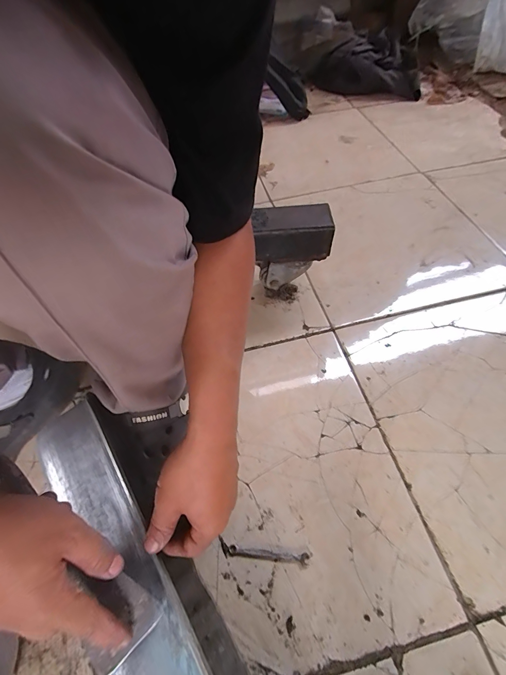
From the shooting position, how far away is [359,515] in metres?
0.408

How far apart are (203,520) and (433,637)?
0.965ft

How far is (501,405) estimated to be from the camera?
0.482 meters

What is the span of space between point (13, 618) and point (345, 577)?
32.7 cm

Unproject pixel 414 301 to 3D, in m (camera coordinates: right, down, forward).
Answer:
(0.299, -0.066, 0.593)

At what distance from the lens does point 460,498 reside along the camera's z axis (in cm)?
41.7

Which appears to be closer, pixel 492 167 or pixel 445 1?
pixel 492 167

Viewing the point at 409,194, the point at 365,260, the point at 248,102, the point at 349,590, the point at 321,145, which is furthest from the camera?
the point at 321,145

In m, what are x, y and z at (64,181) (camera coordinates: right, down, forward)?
(-0.063, -0.052, 0.107)

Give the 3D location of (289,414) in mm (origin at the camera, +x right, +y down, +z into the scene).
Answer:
(56, 116, 484)

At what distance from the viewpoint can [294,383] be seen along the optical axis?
20.16 inches

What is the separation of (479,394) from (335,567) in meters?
0.333

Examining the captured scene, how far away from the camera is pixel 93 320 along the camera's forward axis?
15.4 cm

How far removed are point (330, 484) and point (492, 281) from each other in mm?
499

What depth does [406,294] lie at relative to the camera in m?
0.602

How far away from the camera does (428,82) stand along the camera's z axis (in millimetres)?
1083

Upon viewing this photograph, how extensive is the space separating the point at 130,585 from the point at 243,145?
363 millimetres

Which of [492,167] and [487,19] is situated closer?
[492,167]

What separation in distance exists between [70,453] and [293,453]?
282 mm

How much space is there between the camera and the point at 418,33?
113.1cm

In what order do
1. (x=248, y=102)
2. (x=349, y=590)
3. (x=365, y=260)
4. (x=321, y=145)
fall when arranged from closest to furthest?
(x=248, y=102) → (x=349, y=590) → (x=365, y=260) → (x=321, y=145)

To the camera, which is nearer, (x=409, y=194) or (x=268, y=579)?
(x=268, y=579)

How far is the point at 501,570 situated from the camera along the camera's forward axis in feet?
1.226
